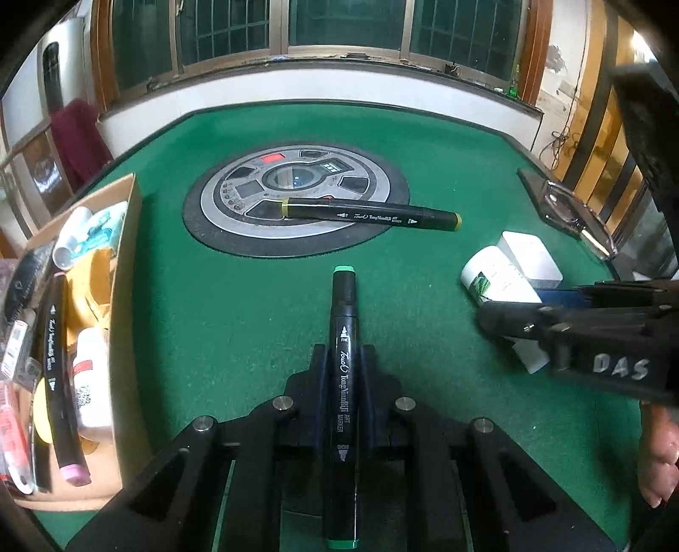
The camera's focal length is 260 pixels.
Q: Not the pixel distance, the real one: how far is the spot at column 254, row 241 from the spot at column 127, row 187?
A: Roughly 7.4 inches.
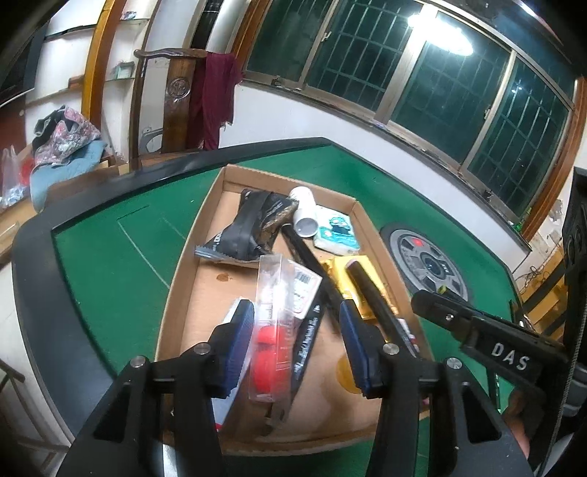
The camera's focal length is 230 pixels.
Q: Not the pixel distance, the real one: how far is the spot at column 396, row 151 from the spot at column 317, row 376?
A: Roughly 53.6 inches.
